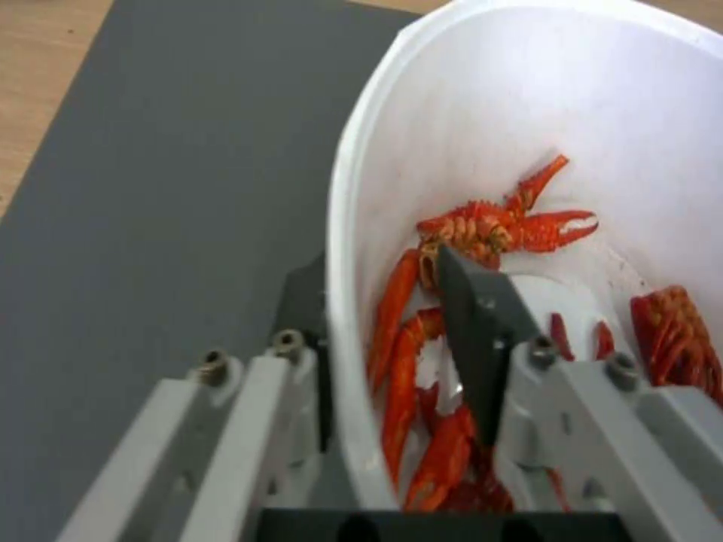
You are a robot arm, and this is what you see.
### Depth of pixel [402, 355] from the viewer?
Pixel [402, 355] is at a depth of 0.145 metres.

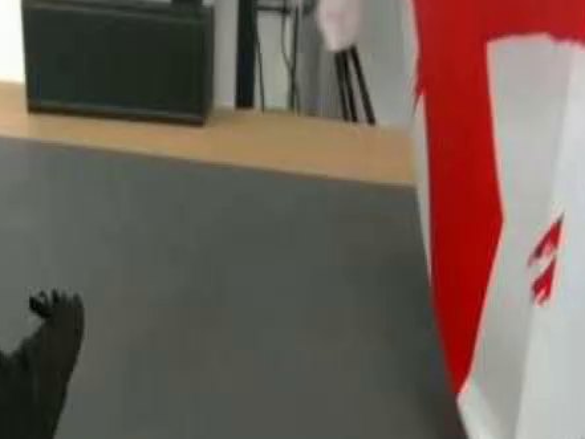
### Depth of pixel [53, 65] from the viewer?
Pixel [53, 65] is at a depth of 0.748 metres.

